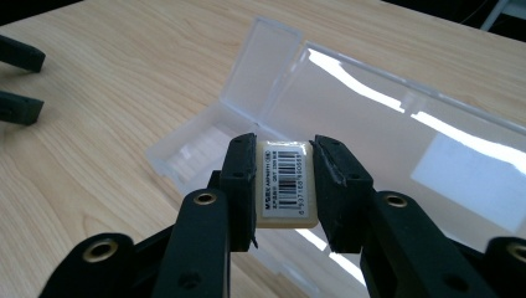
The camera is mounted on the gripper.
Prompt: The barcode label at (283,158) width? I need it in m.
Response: 0.015 metres

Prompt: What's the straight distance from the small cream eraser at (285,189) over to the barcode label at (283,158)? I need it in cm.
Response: 1.2 centimetres

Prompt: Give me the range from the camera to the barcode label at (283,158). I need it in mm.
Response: 100 millimetres

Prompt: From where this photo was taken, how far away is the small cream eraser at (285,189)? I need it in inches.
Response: 3.7 inches

